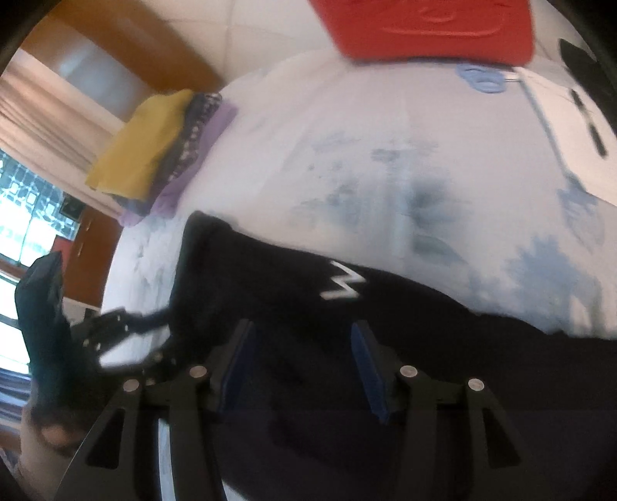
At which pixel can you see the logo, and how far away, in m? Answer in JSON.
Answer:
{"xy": [343, 287], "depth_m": 0.155}

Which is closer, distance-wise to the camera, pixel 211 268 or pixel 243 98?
pixel 211 268

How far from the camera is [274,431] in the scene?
13.6 cm

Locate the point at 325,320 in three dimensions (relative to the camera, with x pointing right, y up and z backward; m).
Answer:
(0.013, -0.035, -0.152)

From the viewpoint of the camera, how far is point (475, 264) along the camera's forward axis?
0.127 meters

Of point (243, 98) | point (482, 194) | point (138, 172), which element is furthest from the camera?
point (243, 98)

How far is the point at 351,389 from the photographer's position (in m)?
0.129

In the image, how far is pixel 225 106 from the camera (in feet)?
1.095

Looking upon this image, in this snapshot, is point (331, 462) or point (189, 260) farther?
point (189, 260)

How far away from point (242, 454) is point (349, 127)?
308mm

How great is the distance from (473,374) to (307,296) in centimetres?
11.9

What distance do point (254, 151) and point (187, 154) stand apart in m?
0.130

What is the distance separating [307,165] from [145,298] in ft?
0.930

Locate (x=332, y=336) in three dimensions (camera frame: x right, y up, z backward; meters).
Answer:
(0.018, -0.045, -0.146)

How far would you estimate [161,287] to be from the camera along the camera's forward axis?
275 mm

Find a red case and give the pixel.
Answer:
[424, 27]

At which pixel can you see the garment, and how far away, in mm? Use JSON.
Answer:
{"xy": [269, 289], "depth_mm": 178}

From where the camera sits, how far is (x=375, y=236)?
166 millimetres

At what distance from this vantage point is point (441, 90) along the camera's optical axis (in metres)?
0.175

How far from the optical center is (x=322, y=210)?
194mm
